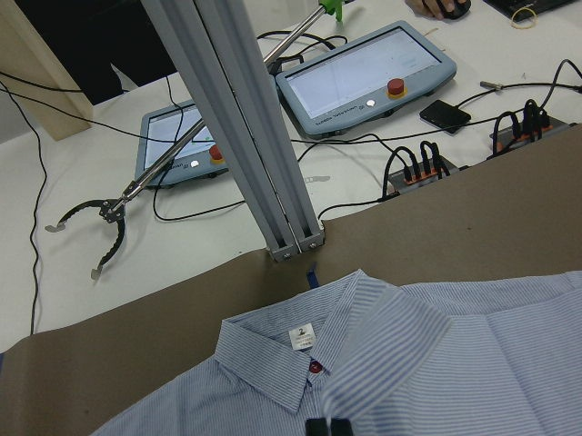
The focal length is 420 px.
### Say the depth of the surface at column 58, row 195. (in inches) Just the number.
34

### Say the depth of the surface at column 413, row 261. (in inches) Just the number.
18

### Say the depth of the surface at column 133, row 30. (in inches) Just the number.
49

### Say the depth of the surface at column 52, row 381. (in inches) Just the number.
19

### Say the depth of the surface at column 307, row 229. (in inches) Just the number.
19

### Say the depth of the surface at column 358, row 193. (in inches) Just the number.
27

